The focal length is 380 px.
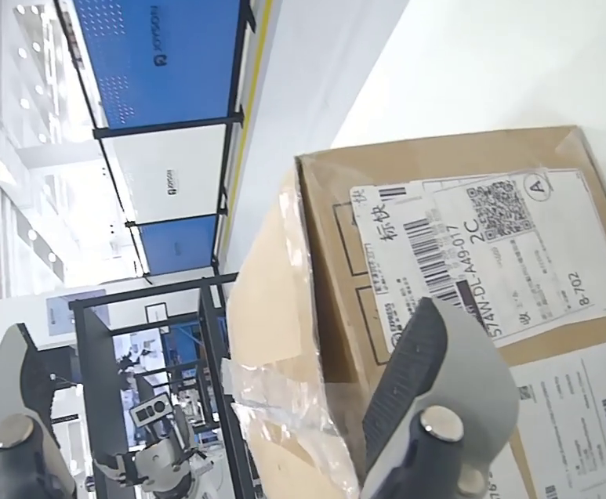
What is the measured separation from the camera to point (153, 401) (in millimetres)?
525

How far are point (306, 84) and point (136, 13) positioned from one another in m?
1.142

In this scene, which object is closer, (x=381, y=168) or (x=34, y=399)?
(x=34, y=399)

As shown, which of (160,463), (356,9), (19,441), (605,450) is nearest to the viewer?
(19,441)

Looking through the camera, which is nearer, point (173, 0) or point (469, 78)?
point (469, 78)

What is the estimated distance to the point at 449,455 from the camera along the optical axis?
68 mm

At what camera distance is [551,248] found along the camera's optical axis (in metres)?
0.187

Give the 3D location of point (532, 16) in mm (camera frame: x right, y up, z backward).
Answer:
(126, 127, -233)

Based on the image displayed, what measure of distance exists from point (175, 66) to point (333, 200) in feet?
9.253

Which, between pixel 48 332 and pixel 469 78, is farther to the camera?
pixel 48 332

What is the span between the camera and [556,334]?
173 mm

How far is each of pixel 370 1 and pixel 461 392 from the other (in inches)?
62.99

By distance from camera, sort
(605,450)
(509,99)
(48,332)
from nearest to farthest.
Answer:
(605,450) → (509,99) → (48,332)

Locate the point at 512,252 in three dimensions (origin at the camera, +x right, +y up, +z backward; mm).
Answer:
(90, -4, -180)

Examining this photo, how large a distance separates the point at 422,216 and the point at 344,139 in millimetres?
310

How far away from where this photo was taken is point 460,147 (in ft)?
0.634

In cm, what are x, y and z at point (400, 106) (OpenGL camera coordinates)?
(8.4, 12.1, -36.2)

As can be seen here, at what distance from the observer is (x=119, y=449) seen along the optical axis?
867 millimetres

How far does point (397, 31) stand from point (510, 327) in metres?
0.280

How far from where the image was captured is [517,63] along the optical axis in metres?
0.248

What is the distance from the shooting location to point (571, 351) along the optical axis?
173 mm

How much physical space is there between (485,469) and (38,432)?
0.092 m

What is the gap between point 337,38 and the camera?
65.06 inches
